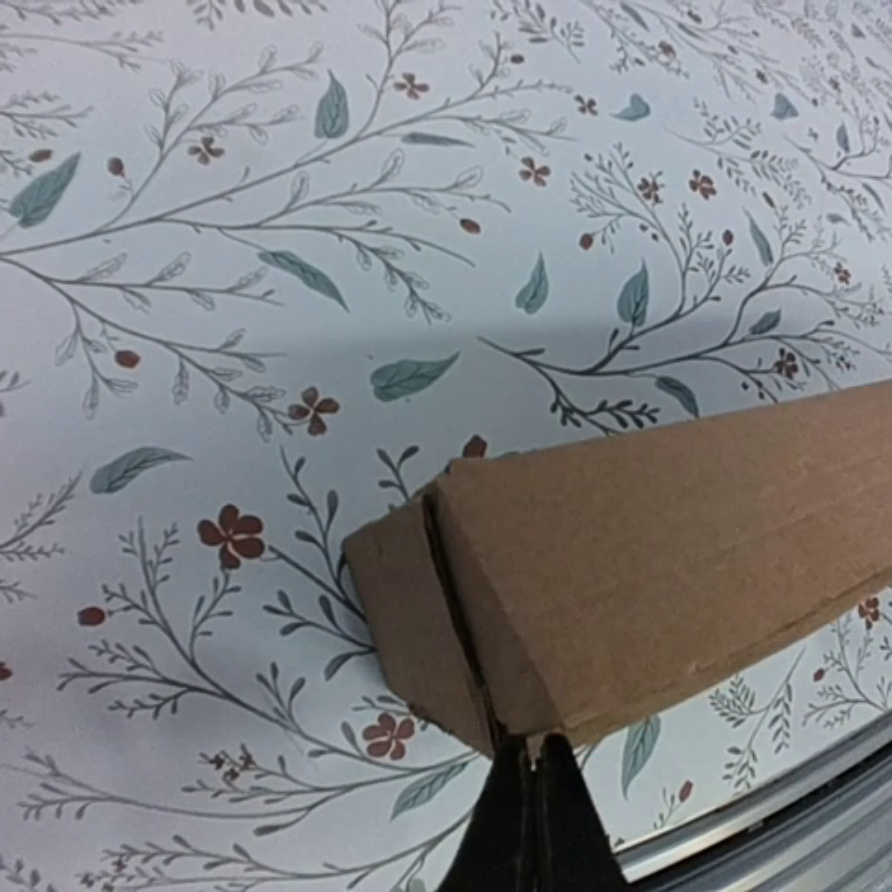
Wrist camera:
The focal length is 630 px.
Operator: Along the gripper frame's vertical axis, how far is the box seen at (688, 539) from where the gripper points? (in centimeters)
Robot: up by 2.6 cm
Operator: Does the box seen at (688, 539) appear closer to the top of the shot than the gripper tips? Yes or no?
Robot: yes
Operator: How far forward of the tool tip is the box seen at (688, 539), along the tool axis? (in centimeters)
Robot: roughly 2.7 cm
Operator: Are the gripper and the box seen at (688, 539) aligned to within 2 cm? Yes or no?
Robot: no
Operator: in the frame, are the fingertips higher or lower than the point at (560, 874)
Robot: higher
